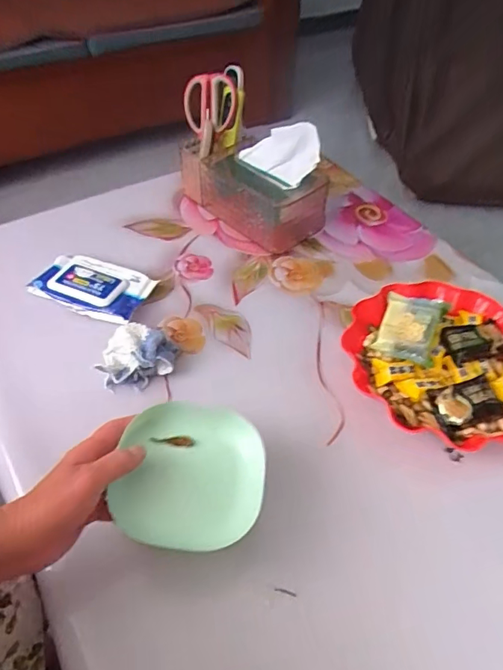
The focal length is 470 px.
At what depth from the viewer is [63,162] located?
62.97 inches

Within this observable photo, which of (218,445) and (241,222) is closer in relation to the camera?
(218,445)

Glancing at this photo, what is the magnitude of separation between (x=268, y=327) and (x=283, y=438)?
14.4 cm

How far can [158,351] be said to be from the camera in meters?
0.547

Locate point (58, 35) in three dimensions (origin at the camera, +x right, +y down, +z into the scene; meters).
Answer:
(-0.532, -0.825, 1.303)

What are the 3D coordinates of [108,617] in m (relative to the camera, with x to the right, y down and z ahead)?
(-0.140, 0.277, 0.464)

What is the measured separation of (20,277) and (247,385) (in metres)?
0.342

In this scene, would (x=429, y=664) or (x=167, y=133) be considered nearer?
(x=429, y=664)

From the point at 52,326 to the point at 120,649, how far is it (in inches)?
15.24

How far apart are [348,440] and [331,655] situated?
203mm

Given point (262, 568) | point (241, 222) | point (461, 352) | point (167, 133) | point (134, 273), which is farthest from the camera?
point (167, 133)

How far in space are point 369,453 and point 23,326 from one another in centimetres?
48.8

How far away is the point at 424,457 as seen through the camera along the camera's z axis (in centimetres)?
50.4

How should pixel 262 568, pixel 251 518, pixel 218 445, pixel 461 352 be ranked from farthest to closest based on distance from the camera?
1. pixel 461 352
2. pixel 262 568
3. pixel 218 445
4. pixel 251 518

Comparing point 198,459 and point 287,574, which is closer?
point 198,459

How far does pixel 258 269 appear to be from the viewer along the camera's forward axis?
27.24 inches

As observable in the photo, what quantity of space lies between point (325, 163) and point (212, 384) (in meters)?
0.518

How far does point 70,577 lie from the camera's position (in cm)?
46.5

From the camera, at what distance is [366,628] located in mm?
455

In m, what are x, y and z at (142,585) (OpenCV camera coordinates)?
(-0.110, 0.252, 0.476)

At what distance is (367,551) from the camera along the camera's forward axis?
1.563 feet

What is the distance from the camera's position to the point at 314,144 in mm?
663

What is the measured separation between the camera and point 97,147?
1605 millimetres
